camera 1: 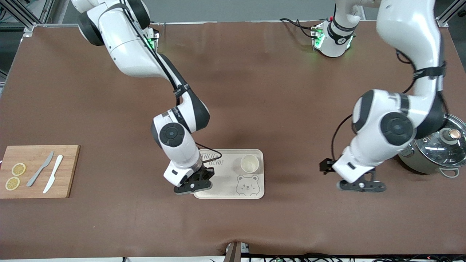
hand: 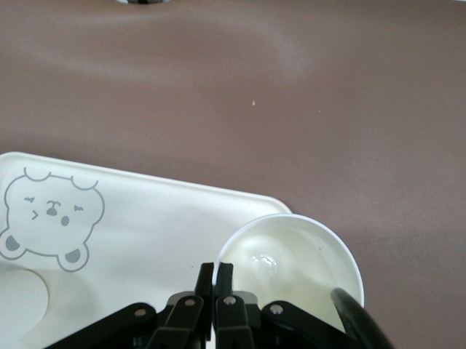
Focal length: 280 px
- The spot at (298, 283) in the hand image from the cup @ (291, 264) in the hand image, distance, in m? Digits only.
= 0.012
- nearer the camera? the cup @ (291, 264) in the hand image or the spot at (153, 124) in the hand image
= cup @ (291, 264) in the hand image
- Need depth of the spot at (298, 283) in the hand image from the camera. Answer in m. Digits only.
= 0.179
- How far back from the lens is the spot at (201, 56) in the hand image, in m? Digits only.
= 0.288
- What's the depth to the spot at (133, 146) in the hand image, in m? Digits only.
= 0.279
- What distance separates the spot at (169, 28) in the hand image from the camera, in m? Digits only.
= 0.294
